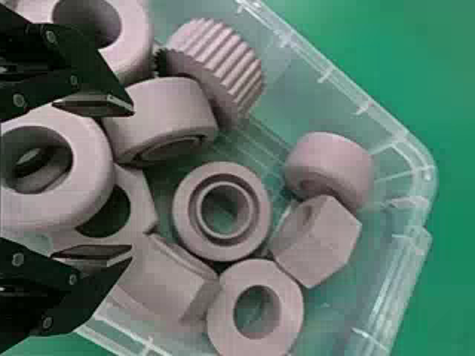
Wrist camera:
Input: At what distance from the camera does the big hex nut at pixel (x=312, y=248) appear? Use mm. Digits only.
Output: 307
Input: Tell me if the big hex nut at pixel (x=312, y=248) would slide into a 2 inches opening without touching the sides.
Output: No
